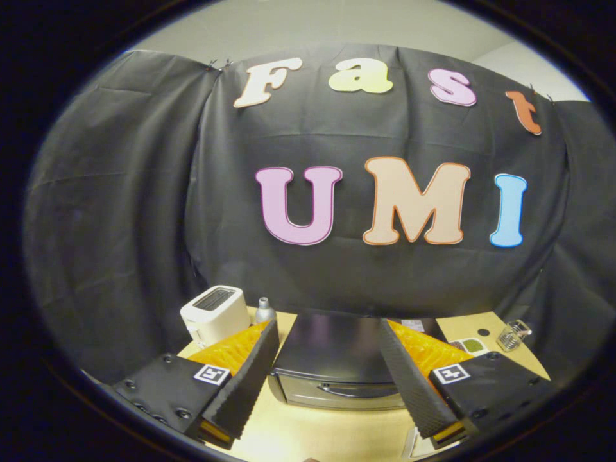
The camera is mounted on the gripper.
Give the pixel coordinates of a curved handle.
(x=348, y=391)
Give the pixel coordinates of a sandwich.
This photo doesn't show any sandwich.
